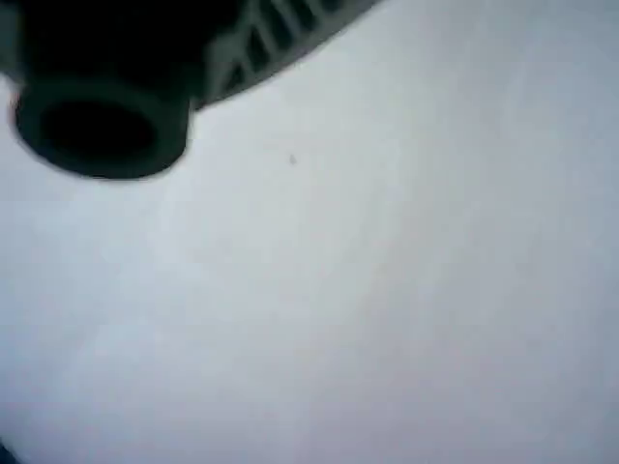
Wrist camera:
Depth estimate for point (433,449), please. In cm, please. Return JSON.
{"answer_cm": 27.7}
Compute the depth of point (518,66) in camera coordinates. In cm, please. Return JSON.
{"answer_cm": 23.5}
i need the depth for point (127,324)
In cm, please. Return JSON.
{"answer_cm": 25.7}
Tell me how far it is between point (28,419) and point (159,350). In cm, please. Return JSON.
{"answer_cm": 9.4}
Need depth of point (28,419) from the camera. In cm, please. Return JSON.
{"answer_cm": 26.8}
